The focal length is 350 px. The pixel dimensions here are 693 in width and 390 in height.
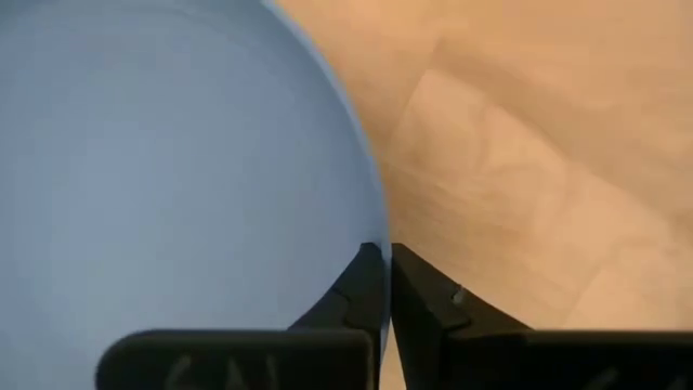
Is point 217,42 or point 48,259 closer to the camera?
point 217,42

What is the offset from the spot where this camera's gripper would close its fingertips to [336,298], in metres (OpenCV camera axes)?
(-0.013, 0.001, -0.039)

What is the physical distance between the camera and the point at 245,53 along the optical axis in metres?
0.118

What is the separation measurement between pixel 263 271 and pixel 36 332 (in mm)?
105

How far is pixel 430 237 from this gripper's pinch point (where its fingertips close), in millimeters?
38

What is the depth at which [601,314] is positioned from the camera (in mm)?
136

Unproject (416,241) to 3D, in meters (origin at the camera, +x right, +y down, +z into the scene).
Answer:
(0.027, 0.017, 0.140)

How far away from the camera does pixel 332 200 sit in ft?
0.393

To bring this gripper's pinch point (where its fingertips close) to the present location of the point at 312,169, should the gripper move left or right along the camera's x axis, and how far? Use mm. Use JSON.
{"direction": "left", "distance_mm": 23}

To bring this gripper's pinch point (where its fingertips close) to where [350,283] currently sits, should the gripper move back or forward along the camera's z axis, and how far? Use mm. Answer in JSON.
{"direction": "back", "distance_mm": 32}

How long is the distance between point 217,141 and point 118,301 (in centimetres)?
8.2

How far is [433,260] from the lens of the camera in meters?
0.141

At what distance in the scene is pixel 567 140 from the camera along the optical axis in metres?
0.130

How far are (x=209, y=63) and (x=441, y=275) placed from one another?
10.4 centimetres

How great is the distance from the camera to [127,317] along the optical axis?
14.6cm

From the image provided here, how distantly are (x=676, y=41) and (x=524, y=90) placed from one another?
5.2cm

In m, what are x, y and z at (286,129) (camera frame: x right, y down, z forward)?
(-0.021, -0.024, 0.121)

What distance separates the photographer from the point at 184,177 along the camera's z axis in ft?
0.442

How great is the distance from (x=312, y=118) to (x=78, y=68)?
0.309 feet

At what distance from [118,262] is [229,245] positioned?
0.050 meters

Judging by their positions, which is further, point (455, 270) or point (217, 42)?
point (455, 270)

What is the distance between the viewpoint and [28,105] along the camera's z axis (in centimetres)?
13.6

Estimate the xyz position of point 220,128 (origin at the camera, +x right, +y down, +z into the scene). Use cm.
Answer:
(-4.6, -2.6, 12.7)

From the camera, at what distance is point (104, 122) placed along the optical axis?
135 mm
